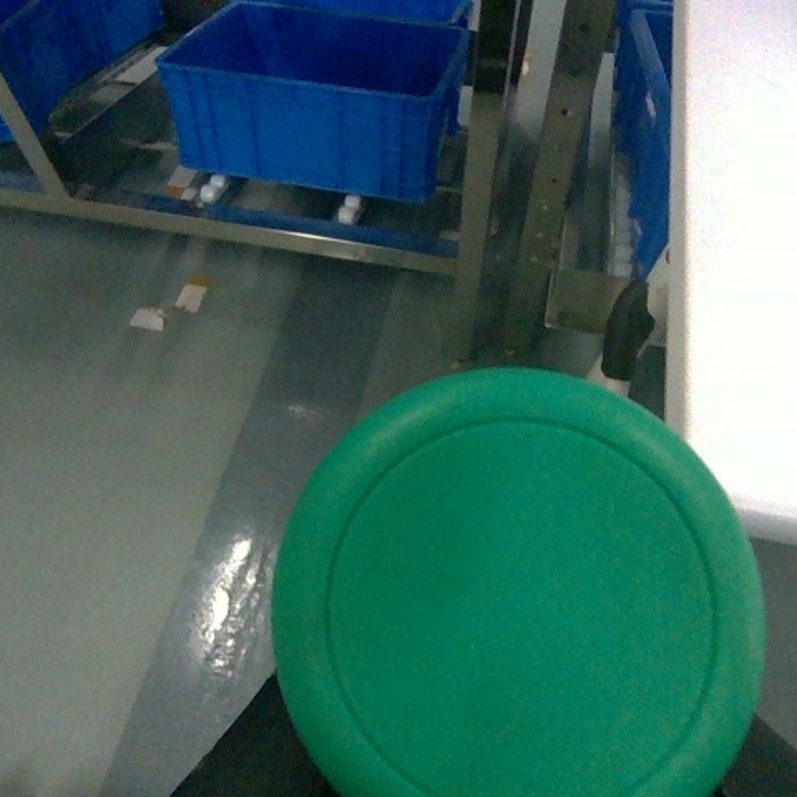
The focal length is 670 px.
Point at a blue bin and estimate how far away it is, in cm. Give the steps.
Location: (246, 115)
Endpoints: (162, 81), (449, 115)
Apparent size = sqrt((449 - 162)^2 + (115 - 81)^2) = 289 px
Physical size: about 42.7 cm
Depth = focal length * physical size / apparent size = 670 * 42.7 / 289 = 99.0 cm
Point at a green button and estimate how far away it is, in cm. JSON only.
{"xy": [520, 590], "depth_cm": 6.6}
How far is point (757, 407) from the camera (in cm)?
27.7
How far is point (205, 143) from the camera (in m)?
1.044
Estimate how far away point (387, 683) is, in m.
0.065
